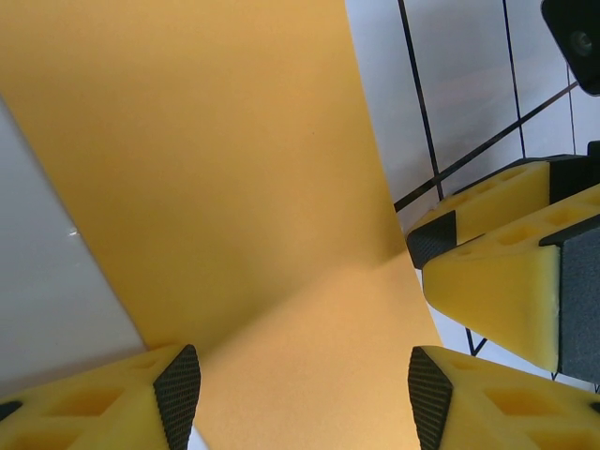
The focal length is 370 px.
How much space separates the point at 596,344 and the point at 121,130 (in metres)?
0.127

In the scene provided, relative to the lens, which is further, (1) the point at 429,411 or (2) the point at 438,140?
(2) the point at 438,140

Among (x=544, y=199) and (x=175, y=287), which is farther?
(x=544, y=199)

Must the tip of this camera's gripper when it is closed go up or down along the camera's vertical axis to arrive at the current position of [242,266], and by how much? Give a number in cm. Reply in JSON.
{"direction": "up", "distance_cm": 2.3}

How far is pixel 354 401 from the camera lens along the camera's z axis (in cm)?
13.9

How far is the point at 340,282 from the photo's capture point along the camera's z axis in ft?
0.431

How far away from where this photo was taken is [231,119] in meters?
0.101

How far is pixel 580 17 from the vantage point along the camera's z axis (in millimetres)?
127

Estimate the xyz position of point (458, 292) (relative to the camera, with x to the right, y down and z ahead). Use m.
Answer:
(0.048, 0.020, 0.111)

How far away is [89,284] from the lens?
8.1cm

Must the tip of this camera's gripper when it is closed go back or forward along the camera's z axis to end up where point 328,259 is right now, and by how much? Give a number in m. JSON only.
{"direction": "forward", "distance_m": 0.033}

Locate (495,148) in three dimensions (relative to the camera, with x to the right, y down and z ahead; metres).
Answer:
(0.109, -0.044, 0.204)

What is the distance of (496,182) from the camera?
0.156 metres

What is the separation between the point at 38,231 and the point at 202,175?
0.125ft

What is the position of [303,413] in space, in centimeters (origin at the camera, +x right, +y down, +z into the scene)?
(0.2, 6.2, 12.3)

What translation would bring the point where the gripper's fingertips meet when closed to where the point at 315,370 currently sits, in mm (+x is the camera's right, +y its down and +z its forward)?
(4, 14, 32)

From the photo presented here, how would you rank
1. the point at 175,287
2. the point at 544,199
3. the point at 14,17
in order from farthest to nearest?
the point at 544,199
the point at 175,287
the point at 14,17

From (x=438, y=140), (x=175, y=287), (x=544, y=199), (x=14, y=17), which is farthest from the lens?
(x=438, y=140)

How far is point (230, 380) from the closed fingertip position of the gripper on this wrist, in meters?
0.025

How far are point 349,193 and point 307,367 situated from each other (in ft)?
0.201

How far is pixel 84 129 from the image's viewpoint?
7.9 centimetres

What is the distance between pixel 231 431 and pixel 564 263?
0.325ft

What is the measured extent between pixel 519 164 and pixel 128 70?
0.155 metres

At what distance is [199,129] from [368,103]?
69 millimetres

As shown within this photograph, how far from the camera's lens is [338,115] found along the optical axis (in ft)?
0.417

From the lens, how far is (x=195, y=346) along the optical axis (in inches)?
3.85

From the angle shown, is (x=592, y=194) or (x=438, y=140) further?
(x=438, y=140)
